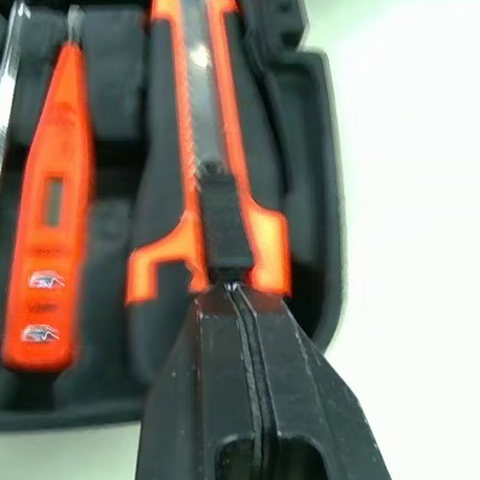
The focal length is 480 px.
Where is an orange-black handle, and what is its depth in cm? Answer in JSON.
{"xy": [40, 343], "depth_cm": 11.6}
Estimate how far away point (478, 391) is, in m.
0.12
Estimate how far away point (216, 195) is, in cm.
11.3
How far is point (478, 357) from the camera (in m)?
0.13
